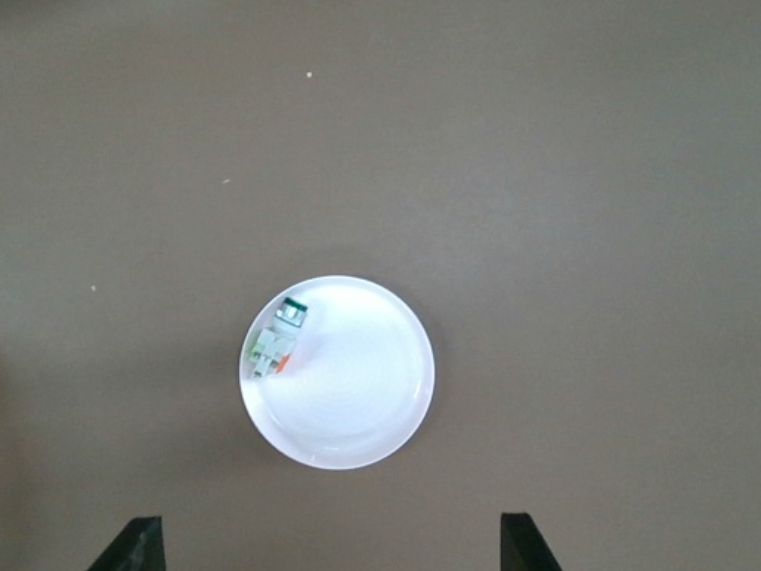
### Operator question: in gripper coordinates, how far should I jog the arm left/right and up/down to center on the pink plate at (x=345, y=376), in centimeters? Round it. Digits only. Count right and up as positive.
-1, -4

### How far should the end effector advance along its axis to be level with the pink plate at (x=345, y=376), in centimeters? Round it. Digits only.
39

